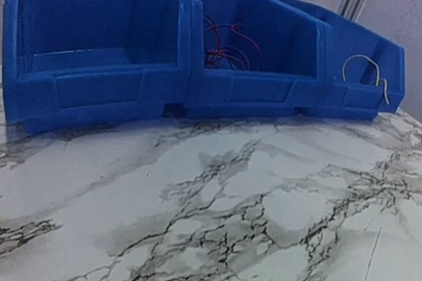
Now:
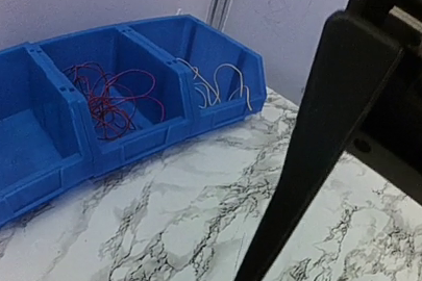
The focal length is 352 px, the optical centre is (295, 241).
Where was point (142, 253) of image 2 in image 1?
[228, 211]
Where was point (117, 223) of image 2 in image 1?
[200, 168]
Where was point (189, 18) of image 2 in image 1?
[320, 7]
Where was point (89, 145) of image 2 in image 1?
[190, 55]
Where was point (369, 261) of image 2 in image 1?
out of view
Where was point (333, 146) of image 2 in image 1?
moved
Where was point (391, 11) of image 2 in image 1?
moved
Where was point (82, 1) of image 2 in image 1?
out of view
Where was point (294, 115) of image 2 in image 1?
out of view
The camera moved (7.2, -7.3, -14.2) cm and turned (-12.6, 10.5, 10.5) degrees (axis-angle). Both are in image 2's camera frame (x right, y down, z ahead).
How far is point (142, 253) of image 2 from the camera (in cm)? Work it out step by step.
Same point in image 1: (228, 211)
Lens distortion: too large to triangulate
Depth by eye ≈ 36.3 cm
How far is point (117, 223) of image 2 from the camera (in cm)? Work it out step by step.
Same point in image 1: (200, 168)
Lens distortion: too large to triangulate
Depth by eye ≈ 37.3 cm
